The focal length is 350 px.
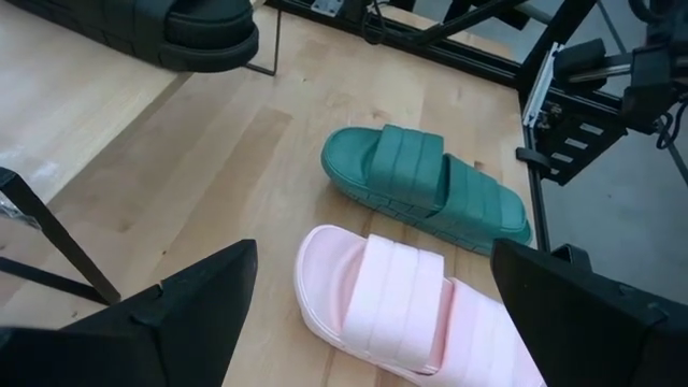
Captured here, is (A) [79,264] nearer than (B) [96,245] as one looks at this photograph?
Yes

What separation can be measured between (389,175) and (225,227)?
188 mm

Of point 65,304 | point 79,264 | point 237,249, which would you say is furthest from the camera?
point 65,304

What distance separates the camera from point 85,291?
1.029 feet

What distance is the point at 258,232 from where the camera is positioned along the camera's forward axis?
15.23 inches

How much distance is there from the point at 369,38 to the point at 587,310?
0.69 m

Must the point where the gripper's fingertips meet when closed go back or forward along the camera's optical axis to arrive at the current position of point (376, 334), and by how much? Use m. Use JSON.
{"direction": "forward", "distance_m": 0.163}

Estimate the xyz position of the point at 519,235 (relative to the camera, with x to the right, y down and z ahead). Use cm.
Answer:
(20.6, 4.7, 41.2)

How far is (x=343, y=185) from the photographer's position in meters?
0.39

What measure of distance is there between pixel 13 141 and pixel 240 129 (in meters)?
0.27

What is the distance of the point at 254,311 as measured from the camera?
1.097ft

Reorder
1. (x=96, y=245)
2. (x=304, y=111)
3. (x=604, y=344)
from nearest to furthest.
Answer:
(x=604, y=344), (x=96, y=245), (x=304, y=111)

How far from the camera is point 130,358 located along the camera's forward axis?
5.3 cm

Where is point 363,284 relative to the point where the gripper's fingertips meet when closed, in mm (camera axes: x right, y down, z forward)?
(4, 53, 176)

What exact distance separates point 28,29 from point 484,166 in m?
0.55

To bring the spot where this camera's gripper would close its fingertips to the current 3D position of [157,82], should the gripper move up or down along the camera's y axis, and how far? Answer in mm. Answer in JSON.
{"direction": "up", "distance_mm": 114}

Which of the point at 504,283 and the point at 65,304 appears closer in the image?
the point at 504,283

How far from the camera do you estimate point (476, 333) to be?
0.987ft

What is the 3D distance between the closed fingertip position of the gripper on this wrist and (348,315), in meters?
0.18

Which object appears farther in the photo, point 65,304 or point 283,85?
point 283,85

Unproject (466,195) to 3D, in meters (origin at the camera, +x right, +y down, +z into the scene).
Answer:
(0.137, -0.002, 0.400)

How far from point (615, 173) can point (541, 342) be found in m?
2.53

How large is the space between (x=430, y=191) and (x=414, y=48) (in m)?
0.43

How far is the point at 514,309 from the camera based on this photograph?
0.10 meters

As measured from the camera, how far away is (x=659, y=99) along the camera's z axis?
660mm

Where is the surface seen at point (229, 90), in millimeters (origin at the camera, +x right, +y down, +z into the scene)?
(-174, -158, 516)

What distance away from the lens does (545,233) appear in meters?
0.48
